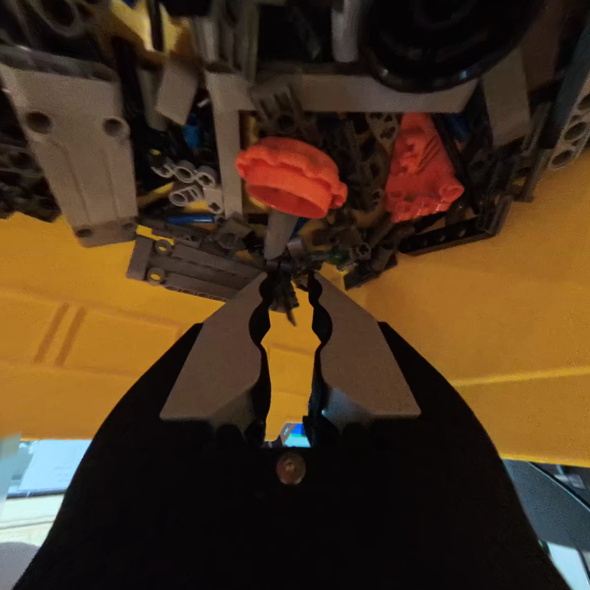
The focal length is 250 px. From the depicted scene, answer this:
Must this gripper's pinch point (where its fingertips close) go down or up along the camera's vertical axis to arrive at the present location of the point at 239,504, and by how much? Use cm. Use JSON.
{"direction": "down", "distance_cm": 5.1}

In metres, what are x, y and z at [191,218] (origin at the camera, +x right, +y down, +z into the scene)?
(-0.048, -0.035, 0.115)

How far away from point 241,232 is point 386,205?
6.5 cm

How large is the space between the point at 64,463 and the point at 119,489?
4.372 meters

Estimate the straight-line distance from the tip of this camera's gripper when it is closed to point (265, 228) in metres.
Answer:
0.039

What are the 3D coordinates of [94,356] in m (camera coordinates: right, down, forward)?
(-0.086, 0.026, 0.106)

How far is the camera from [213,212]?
0.113m

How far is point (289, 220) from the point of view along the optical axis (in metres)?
0.108

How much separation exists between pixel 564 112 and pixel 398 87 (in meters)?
0.050

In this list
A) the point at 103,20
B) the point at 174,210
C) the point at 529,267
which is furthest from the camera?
the point at 174,210

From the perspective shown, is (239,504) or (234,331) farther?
(234,331)

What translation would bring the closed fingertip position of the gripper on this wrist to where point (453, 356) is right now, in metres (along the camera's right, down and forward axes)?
(0.068, 0.039, -0.049)

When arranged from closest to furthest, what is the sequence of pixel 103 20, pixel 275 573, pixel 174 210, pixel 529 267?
pixel 275 573 < pixel 103 20 < pixel 529 267 < pixel 174 210

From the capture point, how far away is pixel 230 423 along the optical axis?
0.062m

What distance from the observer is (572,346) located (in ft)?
0.254

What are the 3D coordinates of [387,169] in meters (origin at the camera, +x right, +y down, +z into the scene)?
(0.037, -0.050, 0.098)

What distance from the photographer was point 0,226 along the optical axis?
100 millimetres

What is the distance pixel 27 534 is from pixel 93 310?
458.8 cm

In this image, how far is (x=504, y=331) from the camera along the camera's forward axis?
0.092 metres

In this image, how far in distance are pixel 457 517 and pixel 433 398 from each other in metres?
0.028

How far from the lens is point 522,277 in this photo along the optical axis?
9.1 cm

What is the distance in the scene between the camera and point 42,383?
0.314 feet

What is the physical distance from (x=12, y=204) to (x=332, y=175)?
11.9 cm

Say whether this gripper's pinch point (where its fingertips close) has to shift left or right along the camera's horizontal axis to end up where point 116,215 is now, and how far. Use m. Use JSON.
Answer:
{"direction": "left", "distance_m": 0.070}

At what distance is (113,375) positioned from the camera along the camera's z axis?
109mm

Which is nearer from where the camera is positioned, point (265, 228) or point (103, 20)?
point (103, 20)
